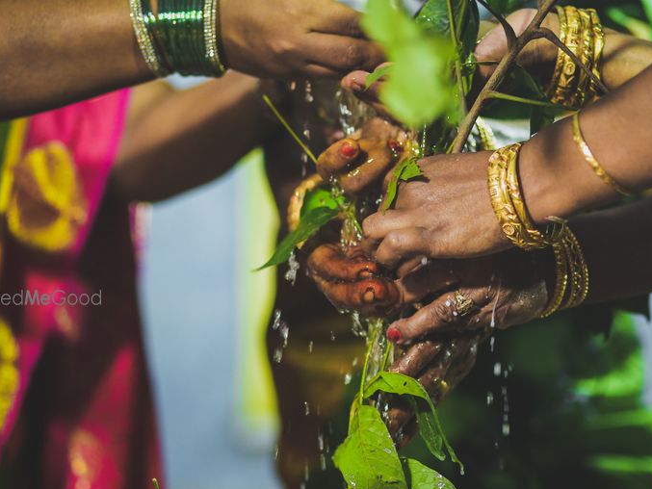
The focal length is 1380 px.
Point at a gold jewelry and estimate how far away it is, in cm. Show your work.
Position in the image: (513, 201)
Edges: (495, 150), (531, 249)
Apparent size = √((531 - 495)² + (249 - 150)²) = 105 px
Actual size ≈ 6.6 cm
Distance = focal length · actual size / apparent size = 1380 · 6.6 / 105 = 86.7 cm
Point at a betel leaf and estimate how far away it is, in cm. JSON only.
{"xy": [374, 465], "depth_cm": 84.8}
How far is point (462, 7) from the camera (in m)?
0.895
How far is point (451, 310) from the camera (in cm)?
93.0
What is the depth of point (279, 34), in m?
0.981
